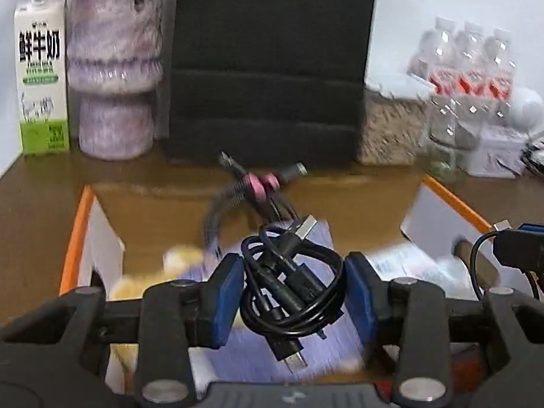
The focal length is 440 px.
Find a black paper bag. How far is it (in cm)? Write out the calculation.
Pixel: (273, 44)
Endpoints: (172, 37), (368, 50)
Span in pixels = sqrt((368 - 172)^2 + (50 - 37)^2) = 196 px
True span ≈ 25.1 cm
Depth = focal length * true span / span in pixels = 440 * 25.1 / 196 = 56.3 cm
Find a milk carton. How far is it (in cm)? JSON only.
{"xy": [42, 70], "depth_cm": 50.9}
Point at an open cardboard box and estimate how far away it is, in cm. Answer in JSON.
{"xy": [83, 232], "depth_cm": 28.6}
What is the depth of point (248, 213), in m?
0.39
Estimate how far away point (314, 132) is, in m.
0.59
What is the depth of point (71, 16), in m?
0.49
